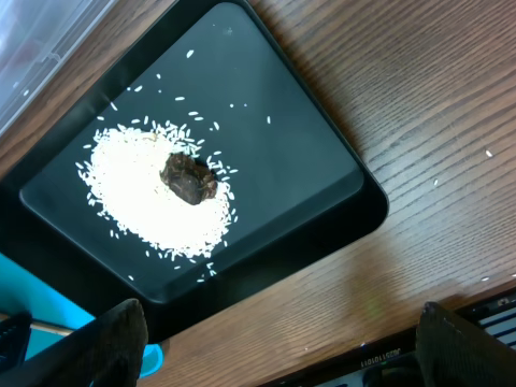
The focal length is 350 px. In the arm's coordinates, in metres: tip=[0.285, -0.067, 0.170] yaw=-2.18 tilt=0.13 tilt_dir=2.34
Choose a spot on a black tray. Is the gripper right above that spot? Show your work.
Black tray: at (310, 202)
Where the gripper would land: (287, 109)
Error right in the picture ≈ 0.020 m
Error up in the picture ≈ -0.078 m
Picture right, in the arm's axes = (cos(yaw), sin(yaw)) = (cos(-2.18), sin(-2.18)) = (-0.572, -0.820)
Picture up, in the arm's axes = (-sin(yaw), cos(yaw)) = (0.820, -0.572)
Move = error right × picture right + error up × picture up = 0.020 × (-0.572, -0.820) + (-0.078) × (0.820, -0.572) = (-0.075, 0.028) m
Goal = tip + move = (0.285, -0.067) + (-0.075, 0.028) = (0.210, -0.039) m
Distance to move = √((-0.075)² + 0.028²) = 0.080 m
Lined up (within 0.02 m)? 0.080 ≥ 0.02, so no
